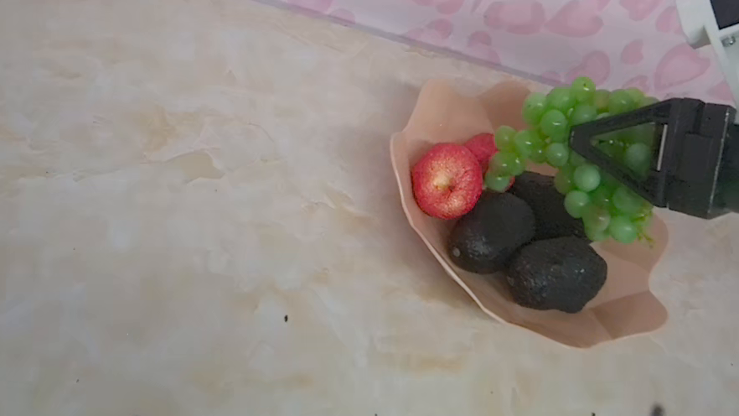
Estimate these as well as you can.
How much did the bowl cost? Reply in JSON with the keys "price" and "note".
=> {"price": null, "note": "The photo doesn't show what the bowl cost."}
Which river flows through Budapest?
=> The Danube
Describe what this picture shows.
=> A black gripper is at a bunch of green grapes over a peach-coloured bowl that also holds red fruit and dark avocados, on a pale marbled surface.
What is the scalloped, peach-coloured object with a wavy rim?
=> A fruit bowl
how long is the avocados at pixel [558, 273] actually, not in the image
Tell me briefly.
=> Approximately 79 mm.
